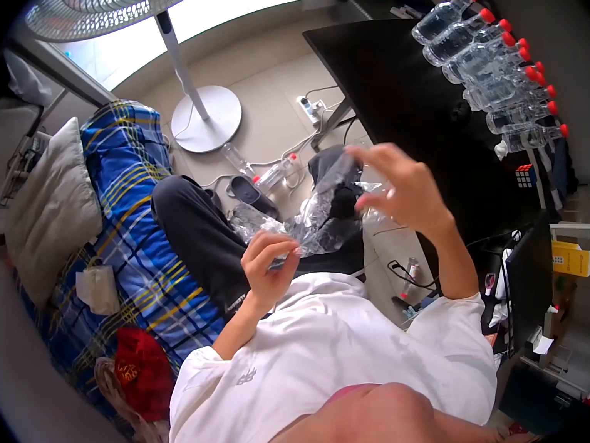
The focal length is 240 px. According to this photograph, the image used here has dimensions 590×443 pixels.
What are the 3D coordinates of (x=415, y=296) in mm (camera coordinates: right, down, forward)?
(662, 412, 1147)

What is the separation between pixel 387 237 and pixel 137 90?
6.098ft

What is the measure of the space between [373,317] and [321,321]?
129 mm

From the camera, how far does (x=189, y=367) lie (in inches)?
14.70

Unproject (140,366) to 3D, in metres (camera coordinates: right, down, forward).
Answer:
(-0.500, 0.437, 0.522)

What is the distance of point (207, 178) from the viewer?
3.477 ft

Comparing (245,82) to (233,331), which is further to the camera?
(245,82)

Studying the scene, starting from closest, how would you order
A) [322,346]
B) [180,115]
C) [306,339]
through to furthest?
[322,346] → [306,339] → [180,115]

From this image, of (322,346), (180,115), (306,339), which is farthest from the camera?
(180,115)

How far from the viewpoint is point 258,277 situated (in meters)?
0.332

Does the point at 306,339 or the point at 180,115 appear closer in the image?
the point at 306,339

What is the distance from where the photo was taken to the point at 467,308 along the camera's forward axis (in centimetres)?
30.2

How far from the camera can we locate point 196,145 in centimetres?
99.6

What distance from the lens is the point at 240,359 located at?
14.48 inches

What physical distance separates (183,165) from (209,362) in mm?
932

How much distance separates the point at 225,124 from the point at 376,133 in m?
0.782

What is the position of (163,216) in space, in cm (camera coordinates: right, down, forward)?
(-30.2, -1.5, 48.1)

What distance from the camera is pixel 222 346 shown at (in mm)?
403

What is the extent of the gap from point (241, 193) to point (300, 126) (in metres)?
0.428

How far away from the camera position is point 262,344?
1.343 ft

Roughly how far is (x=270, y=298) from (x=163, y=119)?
1720 millimetres

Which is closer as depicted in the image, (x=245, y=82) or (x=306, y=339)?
(x=306, y=339)

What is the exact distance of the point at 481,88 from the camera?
39.3 centimetres
